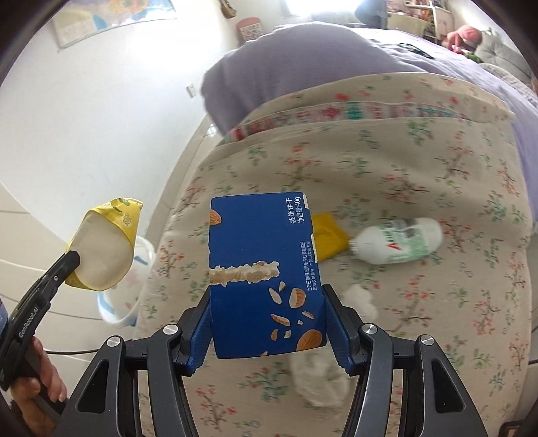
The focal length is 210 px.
For the blue box, the width is 0.058 m.
Between the white bottle and the blue box, the one that lies farther from the camera is the white bottle.
